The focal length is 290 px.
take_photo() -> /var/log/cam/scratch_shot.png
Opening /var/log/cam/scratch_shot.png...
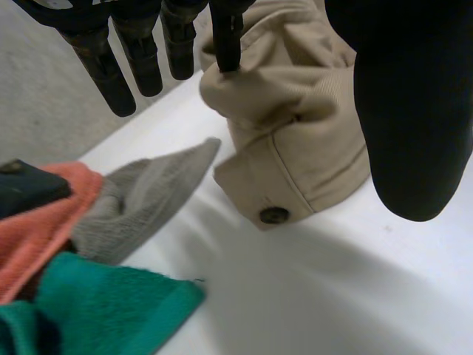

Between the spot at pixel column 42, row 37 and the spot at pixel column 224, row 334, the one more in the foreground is the spot at pixel column 224, row 334.
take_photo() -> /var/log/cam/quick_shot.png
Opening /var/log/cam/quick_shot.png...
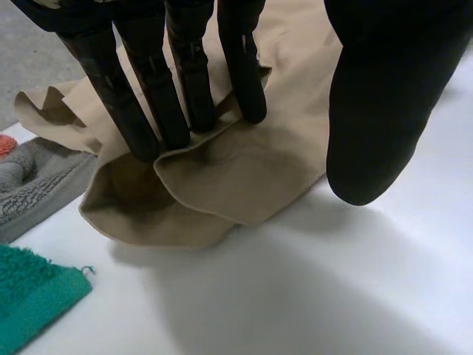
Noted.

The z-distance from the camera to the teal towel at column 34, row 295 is 0.14 m.
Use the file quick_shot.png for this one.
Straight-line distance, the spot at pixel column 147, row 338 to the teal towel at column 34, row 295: 0.06 m.
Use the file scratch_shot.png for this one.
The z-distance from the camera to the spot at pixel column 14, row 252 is 0.22 m.
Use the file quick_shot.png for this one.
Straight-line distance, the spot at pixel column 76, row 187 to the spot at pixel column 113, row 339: 0.13 m.
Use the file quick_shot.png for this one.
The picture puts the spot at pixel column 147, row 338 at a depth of 0.12 m.
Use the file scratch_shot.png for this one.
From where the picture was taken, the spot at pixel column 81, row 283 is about 0.20 m away.
